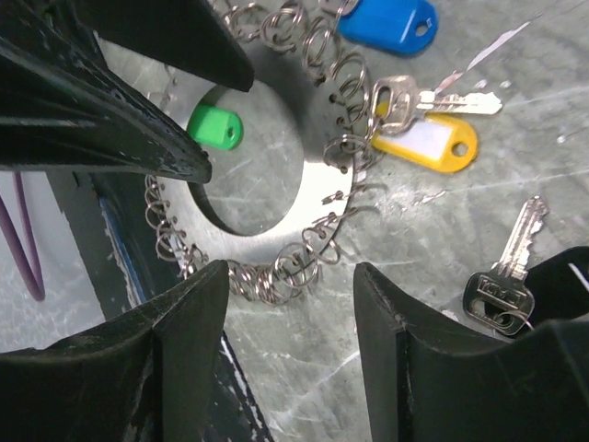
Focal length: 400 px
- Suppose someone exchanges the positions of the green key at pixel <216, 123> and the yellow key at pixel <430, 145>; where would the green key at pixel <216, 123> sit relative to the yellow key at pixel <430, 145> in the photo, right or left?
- right
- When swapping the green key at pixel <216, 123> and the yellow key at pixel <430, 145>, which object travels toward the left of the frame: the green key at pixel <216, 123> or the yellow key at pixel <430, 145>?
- the yellow key
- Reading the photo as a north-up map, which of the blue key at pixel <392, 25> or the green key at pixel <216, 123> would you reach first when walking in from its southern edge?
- the green key
